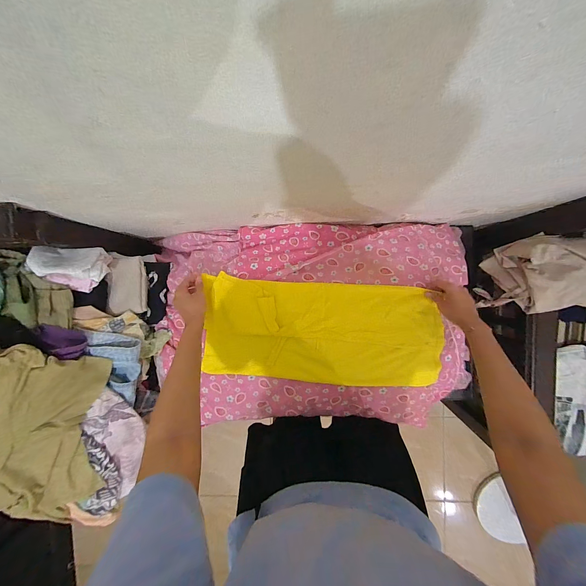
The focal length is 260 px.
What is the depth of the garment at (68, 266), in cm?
58.6
